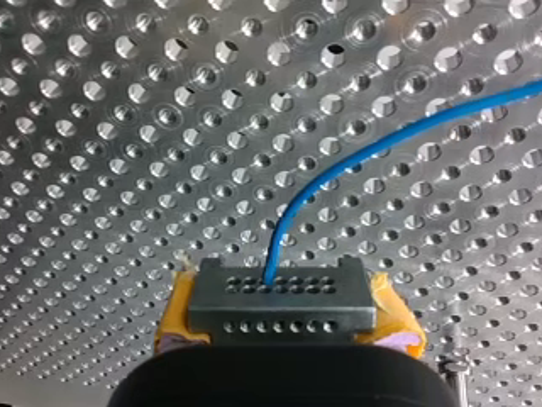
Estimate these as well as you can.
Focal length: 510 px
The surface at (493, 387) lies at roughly 31.6 cm from the camera.
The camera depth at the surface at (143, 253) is 28.7 cm.
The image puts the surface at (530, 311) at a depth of 26.3 cm.
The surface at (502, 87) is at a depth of 18.6 cm.
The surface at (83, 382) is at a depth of 41.5 cm.
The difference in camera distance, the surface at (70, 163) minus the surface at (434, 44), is 6.9 cm.
